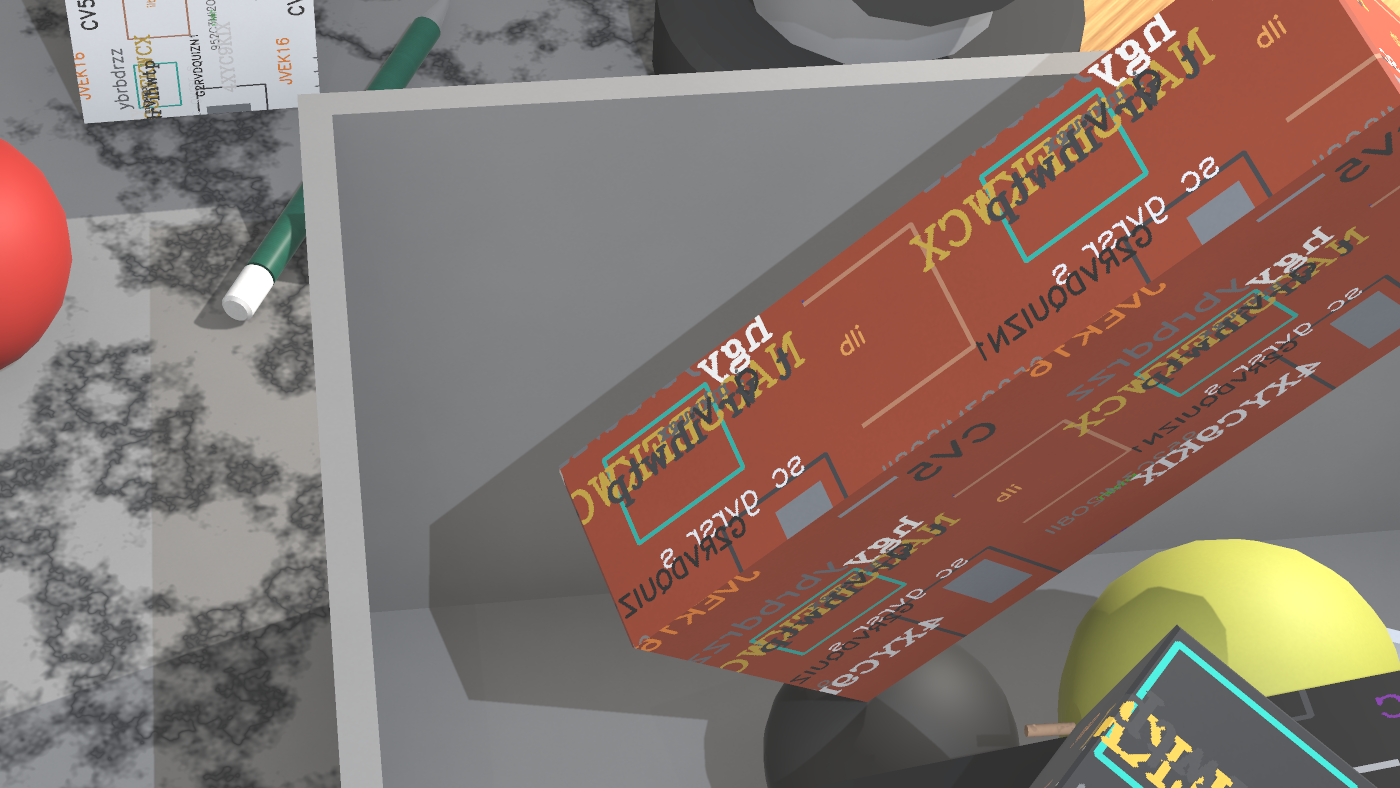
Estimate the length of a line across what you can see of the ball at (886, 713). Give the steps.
Actual size ≈ 5.3 cm
Endpoints: (764, 738), (1002, 691)
Size in the image = √((1002 - 764)² + (738 - 691)²) = 243 px
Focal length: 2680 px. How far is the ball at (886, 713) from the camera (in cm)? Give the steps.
Distance from the camera = focal length · actual size / size in the image = 2680 · 5.3 / 243 = 58.5 cm
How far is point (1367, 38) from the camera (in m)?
0.445
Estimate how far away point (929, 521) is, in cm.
50.6
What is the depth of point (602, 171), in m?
0.567
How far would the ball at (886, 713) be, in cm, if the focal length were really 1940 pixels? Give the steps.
Distance from the camera = focal length · actual size / size in the image = 1940 · 5.3 / 243 = 42.3 cm
